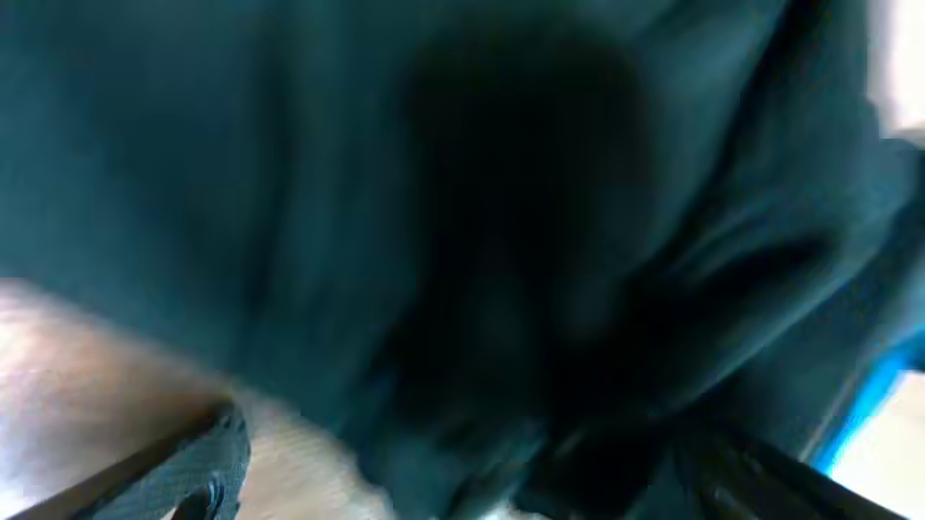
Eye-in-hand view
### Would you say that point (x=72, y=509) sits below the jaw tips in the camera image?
Yes.

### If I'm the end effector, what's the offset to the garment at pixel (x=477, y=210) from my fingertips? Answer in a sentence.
My fingers reach the garment once I move 0.1 inches to the right, 1.5 inches up and 0.8 inches forward.

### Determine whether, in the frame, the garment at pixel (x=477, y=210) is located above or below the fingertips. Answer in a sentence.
In the frame, the garment at pixel (x=477, y=210) is above the fingertips.

